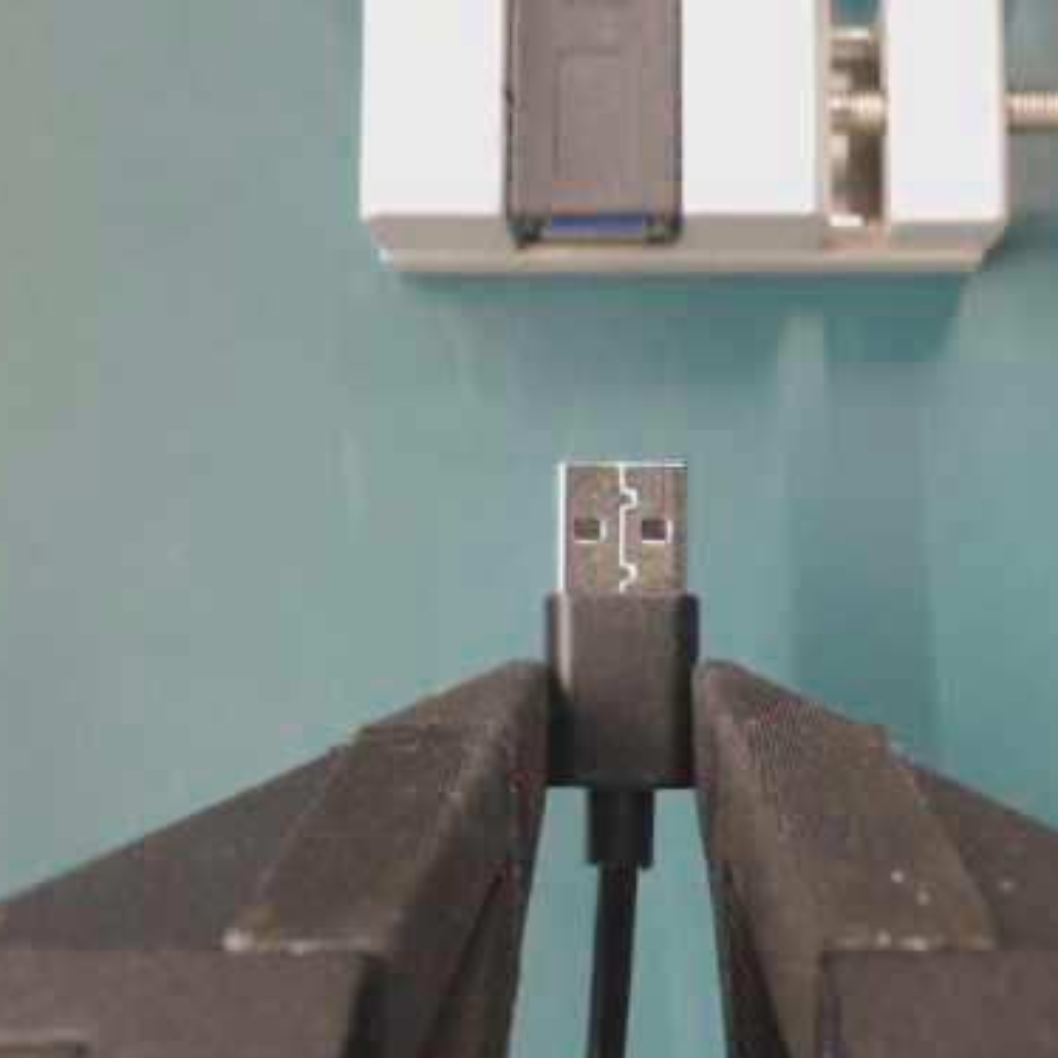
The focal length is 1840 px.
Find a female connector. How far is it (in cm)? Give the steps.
Pixel: (592, 117)
Endpoints: (507, 123), (680, 123)
Span in the image = 680 − 507 = 173 px
Physical span ≈ 1.6 cm
Distance from the camera = focal length × physical span / span in the image = 1840 × 1.6 / 173 = 17.0 cm
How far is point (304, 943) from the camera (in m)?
0.086
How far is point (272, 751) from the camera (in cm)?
20.1
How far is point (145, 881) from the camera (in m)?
0.095
